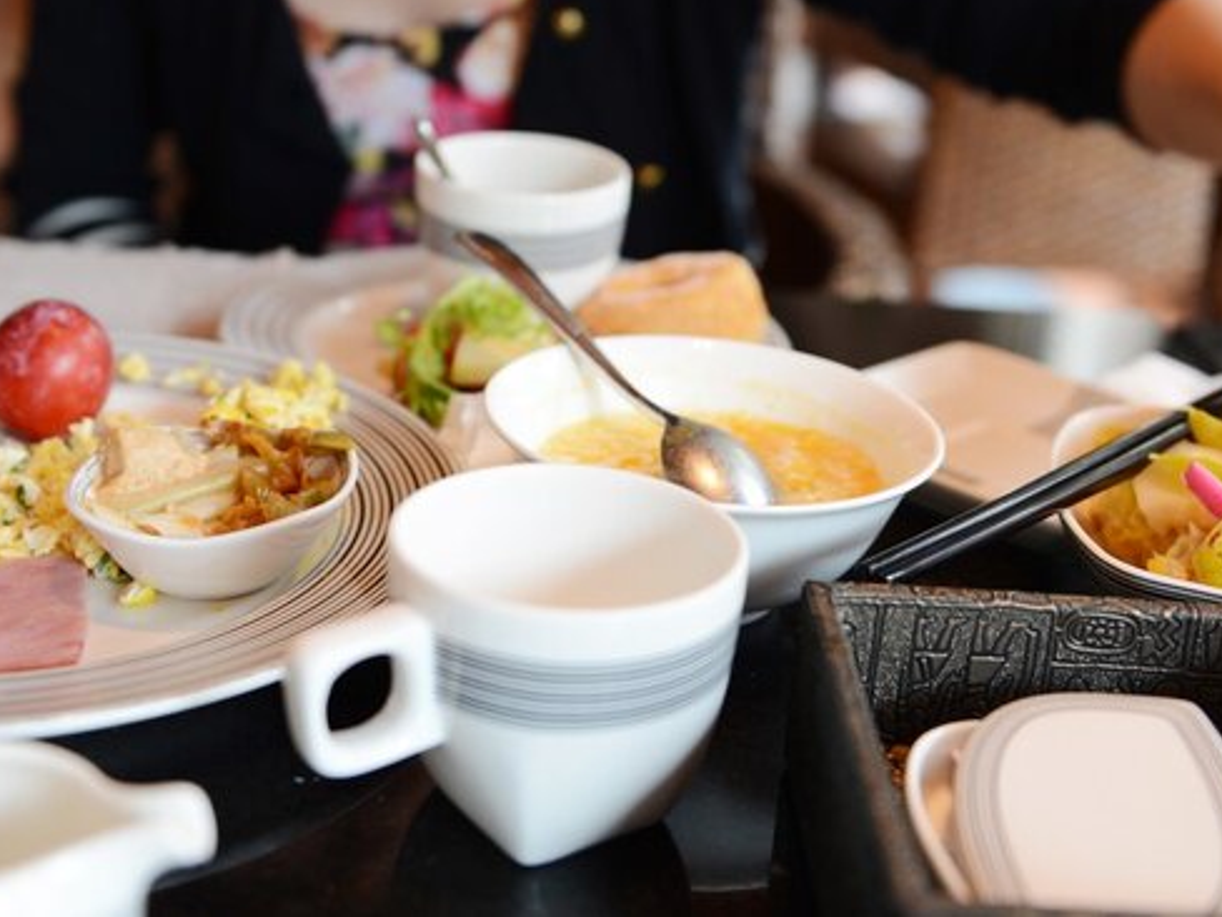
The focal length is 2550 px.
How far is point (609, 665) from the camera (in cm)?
65.5
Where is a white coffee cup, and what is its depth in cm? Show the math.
Pixel: (539, 650)
Edge pixels: (299, 750), (744, 569)
Span in the image = √((744 − 299)² + (750 − 569)²) = 480 px
Actual span ≈ 12.7 cm
Distance = focal length × actual span / span in the image = 2550 × 12.7 / 480 = 67.5 cm
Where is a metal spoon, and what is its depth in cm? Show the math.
Pixel: (679, 434)
Edge pixels: (462, 231), (765, 504)
Span in the image = √((765 − 462)² + (504 − 231)²) = 408 px
Actual span ≈ 12.9 cm
Distance = focal length × actual span / span in the image = 2550 × 12.9 / 408 = 80.6 cm
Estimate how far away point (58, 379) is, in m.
0.87
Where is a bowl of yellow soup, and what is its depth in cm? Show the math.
Pixel: (754, 402)
Edge pixels: (494, 377), (915, 487)
Span in the image = √((915 − 494)² + (487 − 377)²) = 435 px
Actual span ≈ 14.5 cm
Distance = focal length × actual span / span in the image = 2550 × 14.5 / 435 = 85.0 cm
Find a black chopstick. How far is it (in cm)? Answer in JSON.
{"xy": [1052, 492], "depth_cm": 80.8}
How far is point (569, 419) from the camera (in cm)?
85.8
